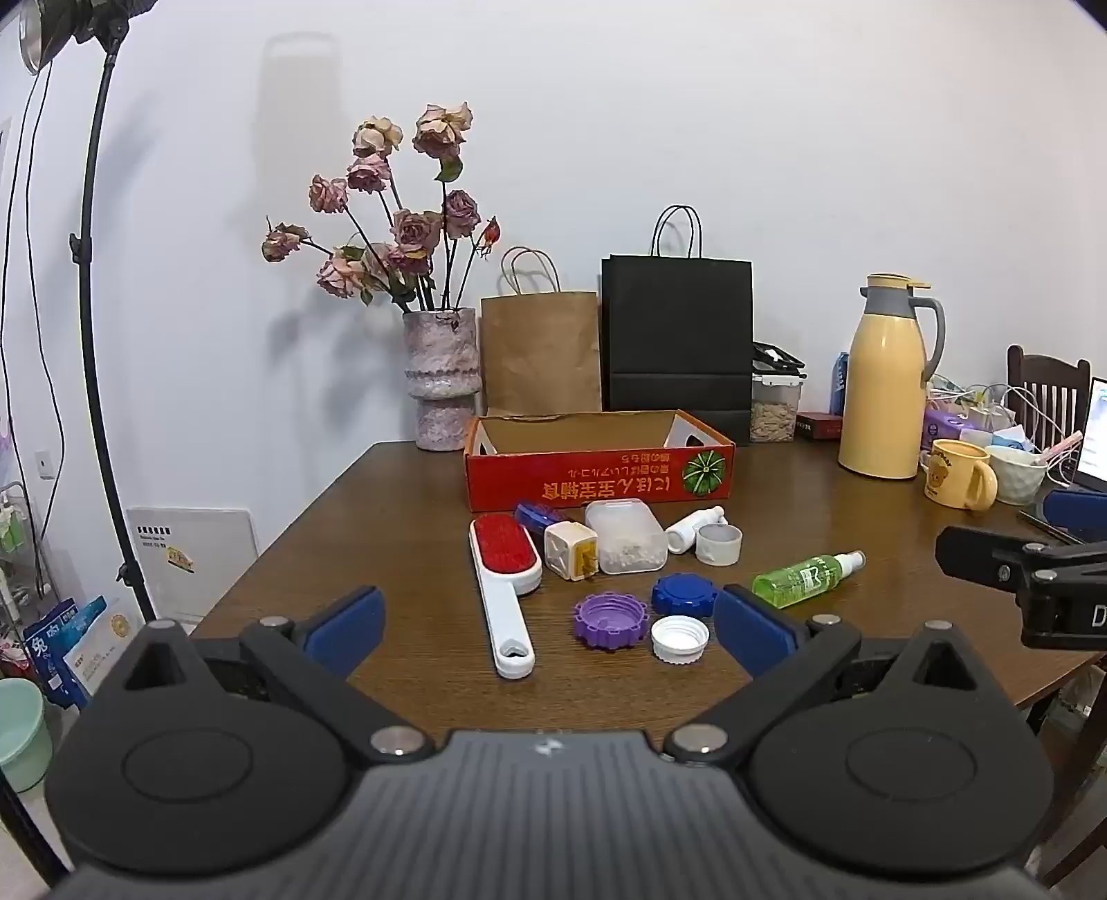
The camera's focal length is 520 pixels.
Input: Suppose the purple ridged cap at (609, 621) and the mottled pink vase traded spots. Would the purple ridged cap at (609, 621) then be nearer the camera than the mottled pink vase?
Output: no
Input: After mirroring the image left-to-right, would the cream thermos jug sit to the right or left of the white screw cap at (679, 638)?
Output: left
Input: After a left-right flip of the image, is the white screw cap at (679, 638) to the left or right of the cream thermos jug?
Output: right
